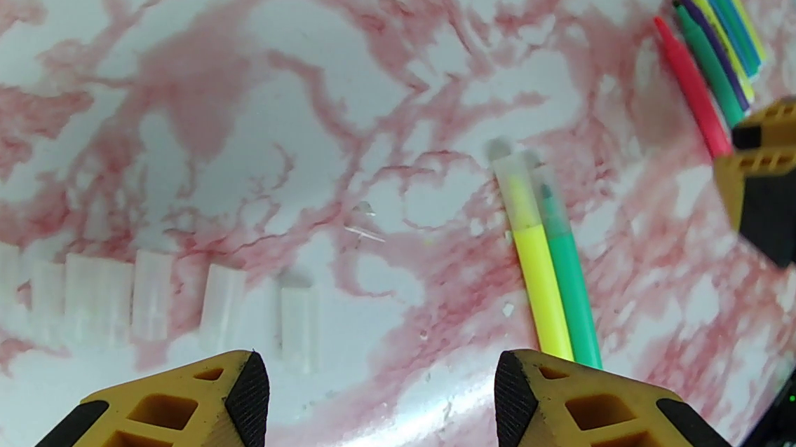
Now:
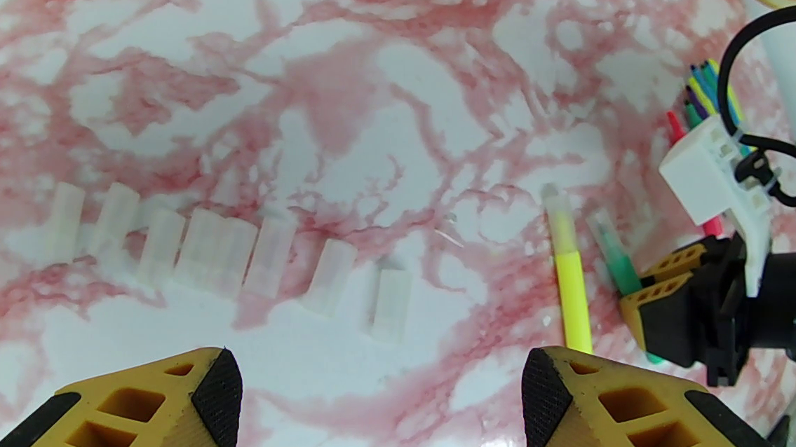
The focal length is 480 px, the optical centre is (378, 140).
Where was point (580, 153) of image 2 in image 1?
[538, 90]
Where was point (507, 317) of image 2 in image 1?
[454, 314]
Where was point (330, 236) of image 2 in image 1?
[215, 258]
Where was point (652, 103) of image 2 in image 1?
[632, 9]
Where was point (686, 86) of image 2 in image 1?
out of view
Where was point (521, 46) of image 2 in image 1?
out of view
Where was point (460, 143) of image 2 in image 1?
[368, 109]
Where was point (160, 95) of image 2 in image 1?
[19, 130]
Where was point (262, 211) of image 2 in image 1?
[137, 241]
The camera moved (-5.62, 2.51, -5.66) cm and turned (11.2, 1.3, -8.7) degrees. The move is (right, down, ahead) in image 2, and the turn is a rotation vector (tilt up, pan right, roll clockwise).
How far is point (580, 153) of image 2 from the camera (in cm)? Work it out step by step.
Match in image 1: (538, 90)
Lens distortion: too large to triangulate
Depth by eye ≈ 29.8 cm
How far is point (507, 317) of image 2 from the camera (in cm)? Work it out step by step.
Match in image 1: (454, 314)
Lens distortion: too large to triangulate
Depth by eye ≈ 24.3 cm
